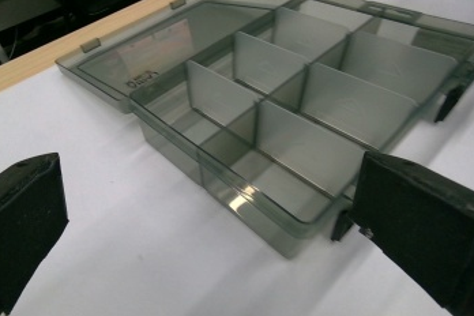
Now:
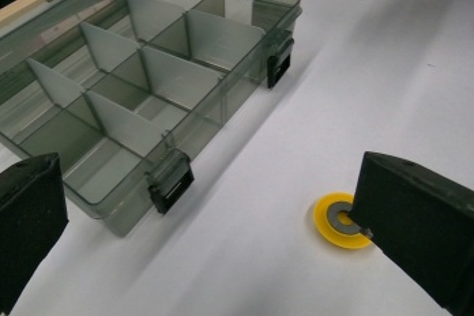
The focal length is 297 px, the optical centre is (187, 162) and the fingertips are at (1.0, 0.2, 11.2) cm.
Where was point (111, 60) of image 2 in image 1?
[258, 73]
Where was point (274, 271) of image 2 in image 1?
out of view
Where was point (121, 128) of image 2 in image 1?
[284, 143]
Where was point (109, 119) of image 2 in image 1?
[275, 132]
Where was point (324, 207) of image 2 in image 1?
out of view
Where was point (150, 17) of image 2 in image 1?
[299, 34]
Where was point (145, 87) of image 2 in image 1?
[293, 105]
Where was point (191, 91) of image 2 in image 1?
[359, 116]
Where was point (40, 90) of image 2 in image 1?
[184, 92]
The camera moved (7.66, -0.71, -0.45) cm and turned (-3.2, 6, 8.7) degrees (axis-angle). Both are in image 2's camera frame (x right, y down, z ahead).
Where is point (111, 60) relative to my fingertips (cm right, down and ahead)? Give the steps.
Same point in image 1: (258, 73)
Lens distortion: small
Corrected for the turn = (258, 73) rotated by (3.2, -6, -8.7) degrees = (212, 49)
Disparity in x = 212 - 111 = 101 px
Pixels from centre = 212 - 187 = 25 px
Depth = (focal length × move right - pixels from centre × move ahead) / disparity = (297 × 7.66 - 25 × (-0.45)) / 101 = (2275.02 - (-11.25)) / 101 = 2286.27 / 101 = 22.6 cm
Right of the camera = (x - centre x) × depth / focal length = (111 - 187) × 22.6 / 297 = -5.8 cm
Down from the camera = (y - centre y) × depth / focal length = (60 - 162) × 22.6 / 297 = -7.8 cm
Offset = (right, down, depth) - fingertips = (-5.8, -7.8, 22.6) - (1.0, 0.2, 11.2) = (-6.8, -8.0, 11.4) cm
Is that point where the fingertips would close? no
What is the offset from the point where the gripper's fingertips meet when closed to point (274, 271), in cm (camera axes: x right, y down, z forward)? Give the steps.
Same point in image 1: out of view, so can't triangulate
Depth by eye ≈ 14.1 cm
Right of the camera = (x - centre x) × depth / focal length = (274 - 187) × 14.1 / 297 = 4.1 cm
Down from the camera = (y - centre y) × depth / focal length = (271 - 162) × 14.1 / 297 = 5.2 cm
Offset = (right, down, depth) - fingertips = (4.1, 5.2, 14.1) - (1.0, 0.2, 11.2) = (3.1, 5.0, 2.9) cm
Is that point where the fingertips would close? no
